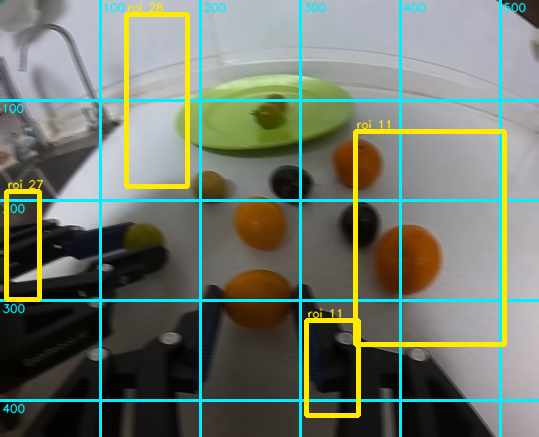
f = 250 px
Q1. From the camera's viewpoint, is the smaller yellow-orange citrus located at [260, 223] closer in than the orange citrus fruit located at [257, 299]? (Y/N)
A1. N

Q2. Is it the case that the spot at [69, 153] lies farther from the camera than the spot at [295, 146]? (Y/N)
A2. Y

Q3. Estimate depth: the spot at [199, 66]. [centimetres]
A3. 36.2

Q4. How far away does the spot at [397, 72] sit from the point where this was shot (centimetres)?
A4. 31.5

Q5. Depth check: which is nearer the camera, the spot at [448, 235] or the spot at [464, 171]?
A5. spot at [448, 235]

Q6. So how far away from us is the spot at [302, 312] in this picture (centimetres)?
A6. 9.2

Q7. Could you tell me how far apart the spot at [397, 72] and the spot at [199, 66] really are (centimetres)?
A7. 33.7

